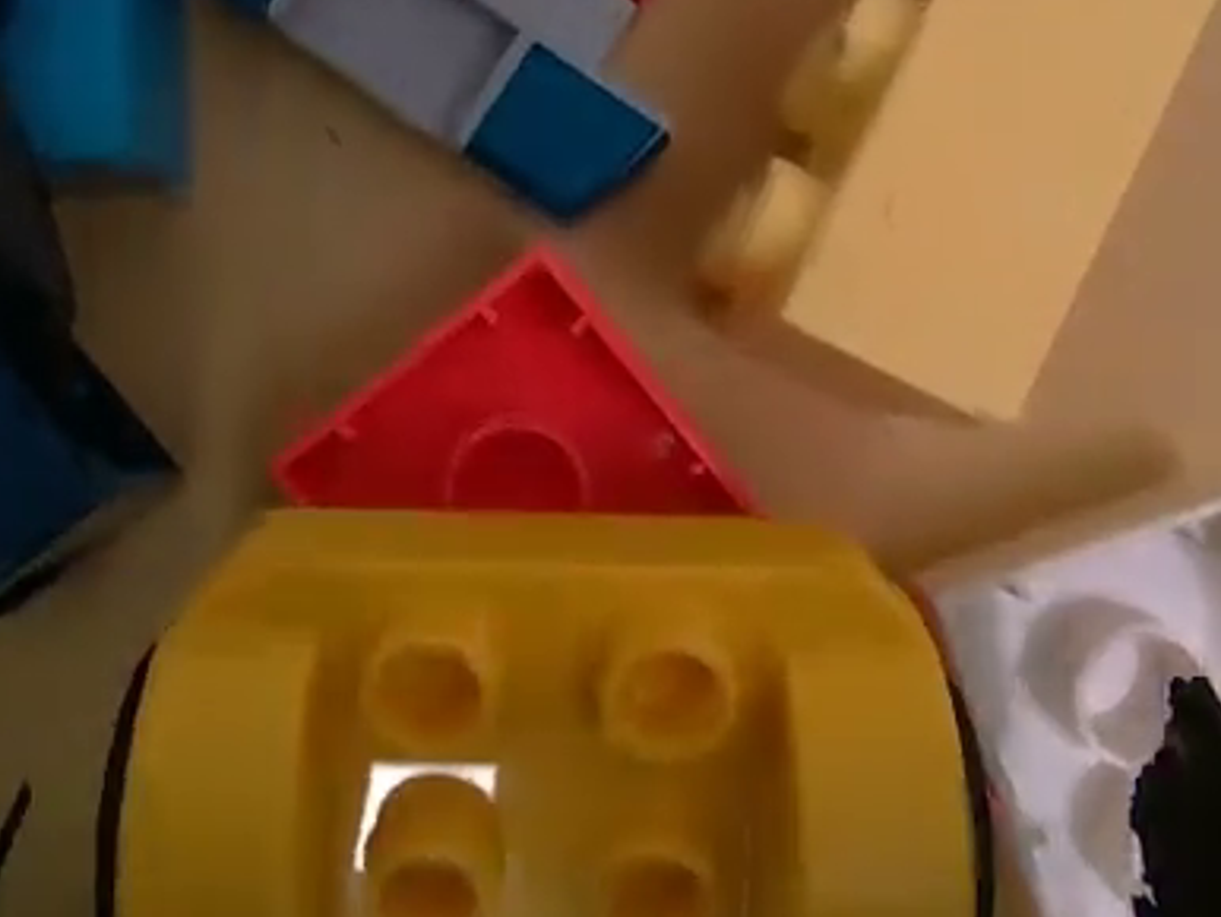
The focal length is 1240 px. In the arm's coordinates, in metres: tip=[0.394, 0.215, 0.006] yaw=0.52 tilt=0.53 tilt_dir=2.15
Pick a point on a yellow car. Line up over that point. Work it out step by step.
Yellow car: at (536, 624)
Going straight down, the gripper lands at: (552, 782)
Gap right in the picture ≈ -0.001 m
Gap up in the picture ≈ 0.014 m
Picture right, in the arm's axes = (cos(yaw), sin(yaw)) = (cos(0.52), sin(0.52)) = (0.868, 0.497)
Picture up, in the arm's axes = (-sin(yaw), cos(yaw)) = (-0.497, 0.868)
Move = gap right × picture right + gap up × picture up = -0.001 × (0.868, 0.497) + 0.014 × (-0.497, 0.868) = (-0.008, 0.012) m
Goal = tip + move = (0.394, 0.215) + (-0.008, 0.012) = (0.386, 0.227) m
Length of the move = √((-0.008)² + 0.012²) = 0.014 m
Lined up before the move (within 0.02 m)? 0.014 < 0.02, so yes
